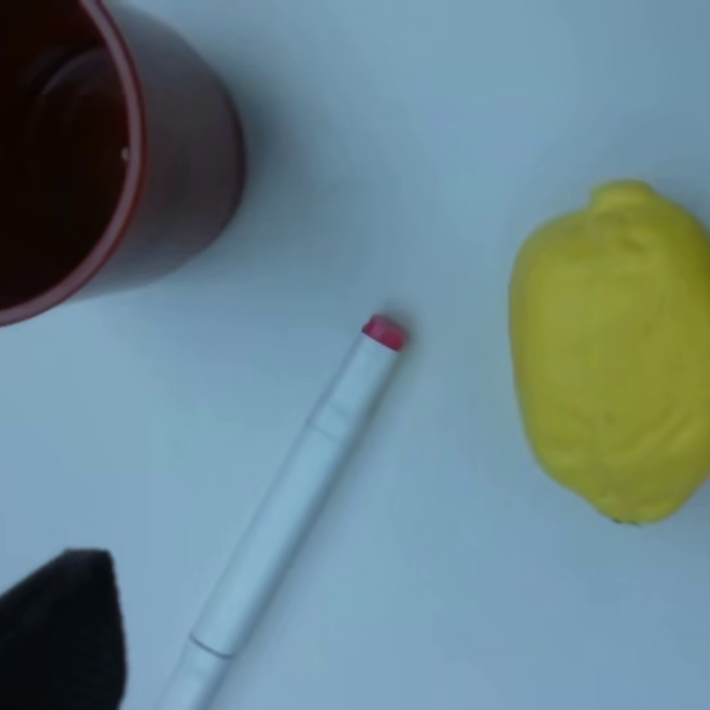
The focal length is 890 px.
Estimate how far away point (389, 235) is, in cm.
26.8
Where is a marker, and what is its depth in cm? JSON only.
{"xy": [272, 540], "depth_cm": 28.4}
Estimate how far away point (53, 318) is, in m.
0.284
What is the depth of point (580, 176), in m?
0.261
